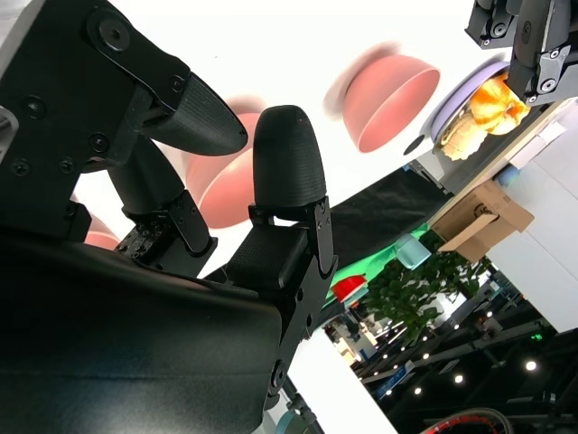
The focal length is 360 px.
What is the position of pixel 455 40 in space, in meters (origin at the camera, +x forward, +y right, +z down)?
(0.479, 0.223, -0.244)

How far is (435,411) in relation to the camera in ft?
15.456

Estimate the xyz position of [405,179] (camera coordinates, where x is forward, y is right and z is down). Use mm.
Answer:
(1030, 331, -116)

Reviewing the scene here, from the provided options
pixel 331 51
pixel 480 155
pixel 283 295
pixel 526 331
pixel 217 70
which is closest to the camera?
pixel 283 295

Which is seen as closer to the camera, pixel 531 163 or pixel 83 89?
pixel 83 89

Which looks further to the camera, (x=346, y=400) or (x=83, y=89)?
(x=346, y=400)

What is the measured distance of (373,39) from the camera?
13.85 inches

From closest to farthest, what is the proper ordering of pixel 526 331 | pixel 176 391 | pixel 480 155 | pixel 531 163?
pixel 176 391, pixel 480 155, pixel 531 163, pixel 526 331

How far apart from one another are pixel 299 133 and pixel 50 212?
2.88 inches

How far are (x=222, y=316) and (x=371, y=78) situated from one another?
1.070ft

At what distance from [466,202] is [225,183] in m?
1.955

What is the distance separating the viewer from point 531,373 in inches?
163.69

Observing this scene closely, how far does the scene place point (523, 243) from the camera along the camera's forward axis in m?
2.318

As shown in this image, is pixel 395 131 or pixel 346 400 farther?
pixel 346 400

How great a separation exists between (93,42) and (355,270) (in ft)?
2.909

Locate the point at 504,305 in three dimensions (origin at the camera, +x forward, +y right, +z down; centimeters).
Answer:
(435.6, 262.8, 105.7)

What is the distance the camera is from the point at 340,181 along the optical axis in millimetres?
640

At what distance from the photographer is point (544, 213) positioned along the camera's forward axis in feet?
7.047

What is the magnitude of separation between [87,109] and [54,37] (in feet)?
0.040

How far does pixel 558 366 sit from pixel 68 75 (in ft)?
17.394

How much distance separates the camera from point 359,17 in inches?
12.24

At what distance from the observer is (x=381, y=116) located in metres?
0.422

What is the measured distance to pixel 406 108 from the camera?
41.4 centimetres
